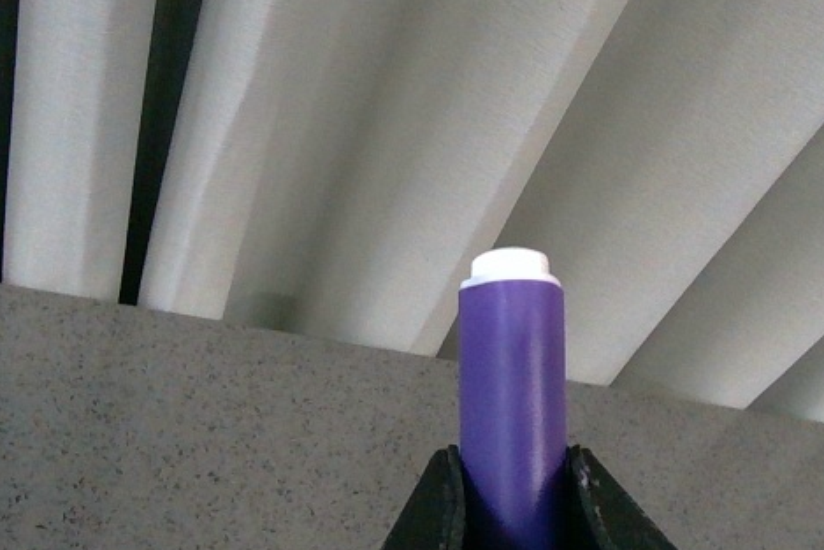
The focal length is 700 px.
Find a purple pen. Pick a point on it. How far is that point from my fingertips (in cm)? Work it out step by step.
Where the fingertips would meet: pixel (504, 477), depth ~ 10.2 cm
Purple pen: pixel (510, 301), depth ~ 9.2 cm
Forward = object depth - fingertip depth = 9.2 - 10.2 = -1.0 cm
Right of the fingertips ~ 0.0 cm
Down from the fingertips ~ -2.5 cm
Straight-line distance = sqrt(forward**2 + right**2 + down**2) = sqrt((-1.0)**2 + 0.0**2 + (-2.5)**2) = 2.7 cm
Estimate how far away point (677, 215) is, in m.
0.391
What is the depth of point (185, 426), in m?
0.318
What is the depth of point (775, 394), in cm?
56.7
